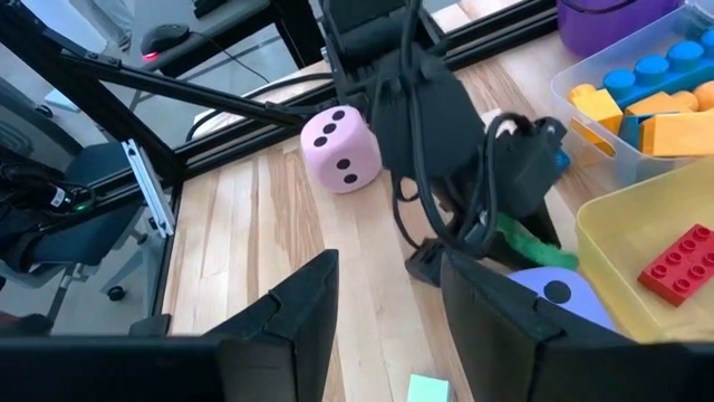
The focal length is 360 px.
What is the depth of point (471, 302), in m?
0.083
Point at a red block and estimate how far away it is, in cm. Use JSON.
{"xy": [677, 273], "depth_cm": 28.5}
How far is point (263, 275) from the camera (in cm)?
44.3
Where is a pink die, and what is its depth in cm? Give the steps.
Pixel: (338, 141)
Endpoints: (321, 112), (358, 187)
Apparent size = sqrt((358 - 321)^2 + (187 - 112)^2) = 84 px
True size ≈ 10.3 cm
Distance from the camera = focal length * true size / apparent size = 360 * 10.3 / 84 = 44.1 cm
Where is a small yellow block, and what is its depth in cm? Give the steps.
Pixel: (675, 134)
Endpoints: (677, 114), (677, 155)
Apparent size = 155 - 114 = 41 px
True size ≈ 3.0 cm
Distance from the camera = focal length * true size / apparent size = 360 * 3.0 / 41 = 26.3 cm
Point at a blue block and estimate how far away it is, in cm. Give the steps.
Pixel: (675, 73)
Endpoints: (657, 55), (673, 93)
Apparent size = sqrt((673 - 657)^2 + (93 - 55)^2) = 41 px
True size ≈ 4.1 cm
Distance from the camera = focal length * true size / apparent size = 360 * 4.1 / 41 = 36.0 cm
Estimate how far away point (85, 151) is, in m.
1.427
